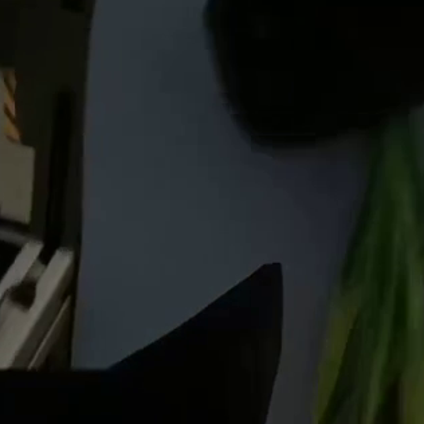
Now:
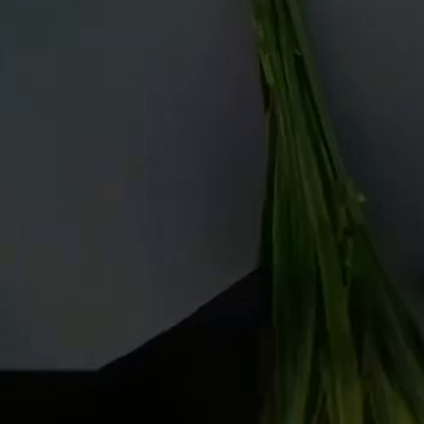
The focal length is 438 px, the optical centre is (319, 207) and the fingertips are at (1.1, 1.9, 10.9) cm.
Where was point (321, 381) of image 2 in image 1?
[392, 364]
